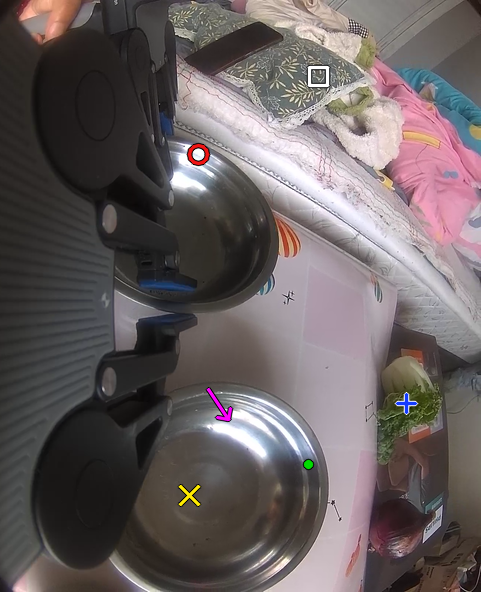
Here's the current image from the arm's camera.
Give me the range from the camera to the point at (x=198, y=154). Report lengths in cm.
20.0 cm
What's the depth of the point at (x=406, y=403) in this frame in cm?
32.2 cm
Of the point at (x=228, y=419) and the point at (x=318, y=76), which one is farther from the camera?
the point at (x=318, y=76)
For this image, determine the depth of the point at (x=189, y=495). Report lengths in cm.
16.4 cm
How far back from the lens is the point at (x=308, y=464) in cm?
18.3 cm
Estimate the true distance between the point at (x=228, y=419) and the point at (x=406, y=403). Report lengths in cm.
27.2 cm
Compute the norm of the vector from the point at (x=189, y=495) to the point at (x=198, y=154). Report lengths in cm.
26.5 cm
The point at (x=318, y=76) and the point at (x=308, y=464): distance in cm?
52.5 cm
